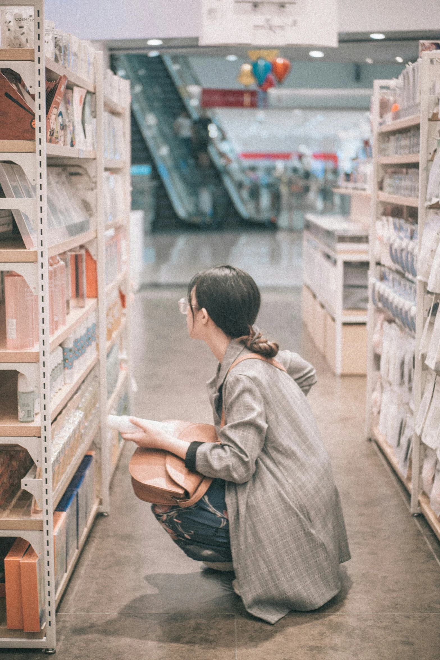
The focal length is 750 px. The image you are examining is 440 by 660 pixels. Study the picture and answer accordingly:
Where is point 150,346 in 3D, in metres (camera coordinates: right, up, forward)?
(-0.68, -0.16, 7.30)

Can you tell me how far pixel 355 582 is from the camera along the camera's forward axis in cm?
295

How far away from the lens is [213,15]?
4527mm

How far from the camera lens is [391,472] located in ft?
13.7

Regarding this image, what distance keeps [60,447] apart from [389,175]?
262cm

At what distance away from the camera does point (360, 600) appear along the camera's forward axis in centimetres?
280

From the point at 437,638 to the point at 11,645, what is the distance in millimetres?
1426

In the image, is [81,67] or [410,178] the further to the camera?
[410,178]

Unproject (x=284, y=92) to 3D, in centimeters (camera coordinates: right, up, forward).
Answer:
(178, 660, 2083)

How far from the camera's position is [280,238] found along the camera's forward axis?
1870cm

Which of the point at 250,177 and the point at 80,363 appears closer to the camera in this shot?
the point at 80,363

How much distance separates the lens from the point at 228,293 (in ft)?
8.29

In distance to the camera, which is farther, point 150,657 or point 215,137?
point 215,137

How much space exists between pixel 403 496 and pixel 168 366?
10.0 ft

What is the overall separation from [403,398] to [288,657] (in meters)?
1.76

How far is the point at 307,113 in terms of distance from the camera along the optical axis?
2284cm

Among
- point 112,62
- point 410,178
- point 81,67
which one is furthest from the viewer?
point 112,62

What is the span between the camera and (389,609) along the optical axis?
2736mm

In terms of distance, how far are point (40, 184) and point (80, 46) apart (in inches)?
42.8

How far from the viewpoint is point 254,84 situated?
20.3 meters

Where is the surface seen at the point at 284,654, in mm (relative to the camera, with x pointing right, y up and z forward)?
(211, -1056, 2438)

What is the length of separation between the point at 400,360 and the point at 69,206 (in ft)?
6.09

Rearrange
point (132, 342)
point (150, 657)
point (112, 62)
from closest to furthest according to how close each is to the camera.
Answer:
point (150, 657)
point (132, 342)
point (112, 62)
